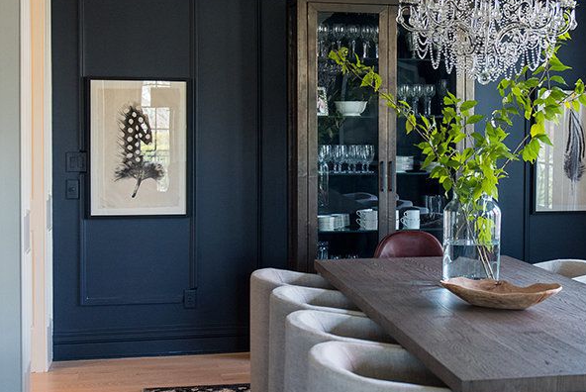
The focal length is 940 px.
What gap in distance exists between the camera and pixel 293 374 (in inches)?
121

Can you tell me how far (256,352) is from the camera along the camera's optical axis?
414 centimetres

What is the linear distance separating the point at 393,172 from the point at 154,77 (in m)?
1.56

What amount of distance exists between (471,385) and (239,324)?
3.81 m

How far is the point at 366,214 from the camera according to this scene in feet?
18.9

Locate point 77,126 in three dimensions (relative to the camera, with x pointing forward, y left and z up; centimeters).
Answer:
(578, 128, 42)

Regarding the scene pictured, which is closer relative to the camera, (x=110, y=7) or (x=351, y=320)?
(x=351, y=320)

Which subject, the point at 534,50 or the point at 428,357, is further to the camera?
the point at 534,50

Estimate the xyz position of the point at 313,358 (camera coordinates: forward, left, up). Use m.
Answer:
(2.57, -0.06, -0.44)

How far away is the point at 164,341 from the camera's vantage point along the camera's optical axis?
5934 mm

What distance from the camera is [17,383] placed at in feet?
14.8

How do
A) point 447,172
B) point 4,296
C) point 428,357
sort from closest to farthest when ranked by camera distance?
point 428,357 → point 447,172 → point 4,296

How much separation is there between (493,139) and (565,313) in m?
0.65

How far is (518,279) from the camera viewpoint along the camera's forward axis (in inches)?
152

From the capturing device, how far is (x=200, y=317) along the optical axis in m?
5.96

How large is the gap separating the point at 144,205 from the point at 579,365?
12.7ft

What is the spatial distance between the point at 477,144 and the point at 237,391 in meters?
2.34

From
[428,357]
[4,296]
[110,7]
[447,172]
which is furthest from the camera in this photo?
[110,7]

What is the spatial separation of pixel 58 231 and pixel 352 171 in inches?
70.7

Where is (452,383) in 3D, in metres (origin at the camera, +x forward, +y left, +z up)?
(2.32, -0.40, -0.47)

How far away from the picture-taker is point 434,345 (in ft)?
8.67

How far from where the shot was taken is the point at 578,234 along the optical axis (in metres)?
6.27

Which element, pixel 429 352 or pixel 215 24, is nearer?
pixel 429 352
